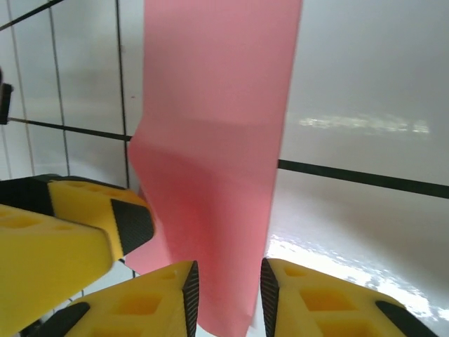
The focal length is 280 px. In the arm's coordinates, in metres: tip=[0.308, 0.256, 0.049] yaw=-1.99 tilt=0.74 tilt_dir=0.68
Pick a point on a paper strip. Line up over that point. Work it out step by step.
Paper strip: at (217, 105)
Where the gripper would land: (285, 237)
Error right in the picture ≈ -0.035 m
Error up in the picture ≈ 0.059 m
Picture right, in the arm's axes = (cos(yaw), sin(yaw)) = (cos(-1.99), sin(-1.99)) = (-0.407, -0.913)
Picture up, in the arm's axes = (-sin(yaw), cos(yaw)) = (0.913, -0.407)
Move = error right × picture right + error up × picture up = -0.035 × (-0.407, -0.913) + 0.059 × (0.913, -0.407) = (0.068, 0.008) m
Target = tip + move = (0.308, 0.256) + (0.068, 0.008) = (0.376, 0.264) m
Length of the move = √(0.068² + 0.008²) = 0.068 m
Lined up before moving (within 0.02 m)? 0.068 ≥ 0.02, so no
